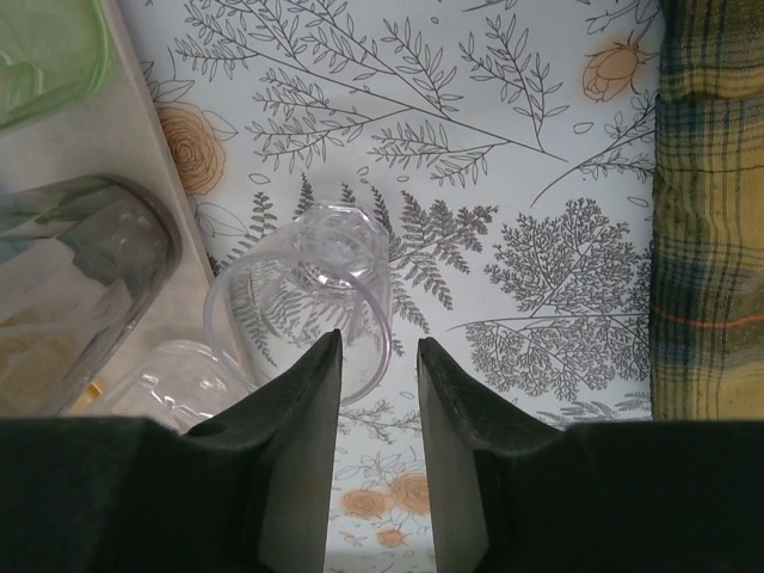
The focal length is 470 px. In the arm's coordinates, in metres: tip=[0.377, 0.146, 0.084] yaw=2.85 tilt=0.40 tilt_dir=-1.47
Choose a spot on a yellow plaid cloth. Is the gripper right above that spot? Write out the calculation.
Yellow plaid cloth: at (712, 203)
Where the gripper would land: (407, 251)
Offset right in the picture ≈ 0.107 m
Offset up in the picture ≈ 0.038 m
Picture right, in the arm's axes = (cos(yaw), sin(yaw)) = (cos(2.85), sin(2.85)) = (-0.958, 0.287)
Picture up, in the arm's axes = (-sin(yaw), cos(yaw)) = (-0.287, -0.958)
Move = offset right × picture right + offset up × picture up = 0.107 × (-0.958, 0.287) + 0.038 × (-0.287, -0.958) = (-0.113, -0.006) m
Target = tip + move = (0.377, 0.146) + (-0.113, -0.006) = (0.264, 0.140) m
Distance to move = √((-0.113)² + (-0.006)²) = 0.113 m
Lined up (within 0.02 m)? 0.113 ≥ 0.02, so no
